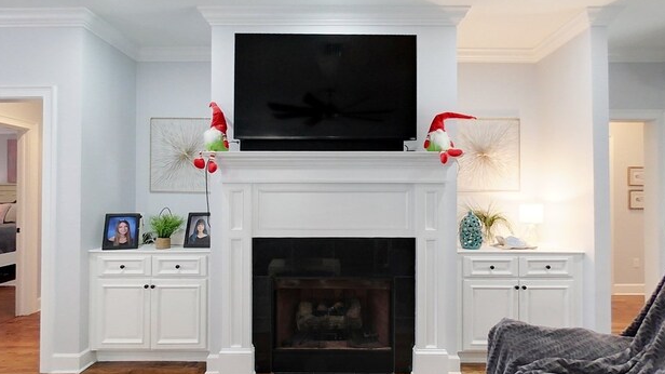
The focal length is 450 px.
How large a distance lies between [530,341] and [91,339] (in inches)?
119

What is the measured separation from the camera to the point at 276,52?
10.3 feet

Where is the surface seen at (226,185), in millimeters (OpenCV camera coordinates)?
(-732, -11, 3090)

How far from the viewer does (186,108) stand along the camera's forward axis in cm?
398

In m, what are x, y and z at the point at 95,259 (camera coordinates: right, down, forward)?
(-1.75, 0.54, 3.32)

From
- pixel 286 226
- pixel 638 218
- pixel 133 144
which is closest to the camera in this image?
pixel 286 226

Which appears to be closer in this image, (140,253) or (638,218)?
(140,253)

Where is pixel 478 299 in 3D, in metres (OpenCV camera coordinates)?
(1.07, 0.83, 3.28)

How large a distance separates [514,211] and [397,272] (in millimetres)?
1443

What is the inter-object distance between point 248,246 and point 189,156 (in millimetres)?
1284

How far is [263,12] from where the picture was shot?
125 inches

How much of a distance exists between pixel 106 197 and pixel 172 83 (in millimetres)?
1146

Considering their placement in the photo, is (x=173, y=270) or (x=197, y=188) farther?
(x=197, y=188)

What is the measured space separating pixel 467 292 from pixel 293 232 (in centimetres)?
135

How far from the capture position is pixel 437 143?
2962mm

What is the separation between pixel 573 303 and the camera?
3.28m

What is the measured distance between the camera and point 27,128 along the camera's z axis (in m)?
4.70

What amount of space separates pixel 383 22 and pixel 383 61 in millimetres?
312

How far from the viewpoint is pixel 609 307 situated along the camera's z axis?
3.17 meters

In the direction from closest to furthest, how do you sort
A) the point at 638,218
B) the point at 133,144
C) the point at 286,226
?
the point at 286,226
the point at 133,144
the point at 638,218

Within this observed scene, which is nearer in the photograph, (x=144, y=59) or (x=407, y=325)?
(x=407, y=325)

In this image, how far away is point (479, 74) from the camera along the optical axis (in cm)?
400

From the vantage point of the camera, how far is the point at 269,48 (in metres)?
3.13
